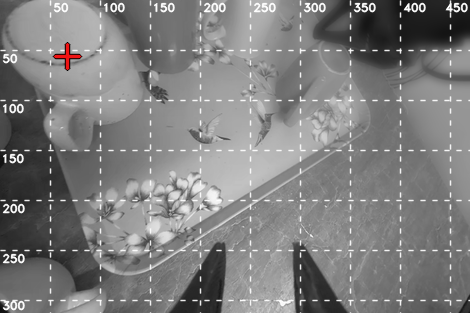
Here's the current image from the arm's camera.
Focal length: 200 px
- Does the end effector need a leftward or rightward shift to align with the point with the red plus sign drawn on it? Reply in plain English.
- The answer is left.
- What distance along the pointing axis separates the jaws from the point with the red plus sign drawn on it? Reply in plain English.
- About 0.114 meters.
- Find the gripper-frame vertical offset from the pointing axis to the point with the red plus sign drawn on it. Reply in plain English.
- About 0.069 meters up.
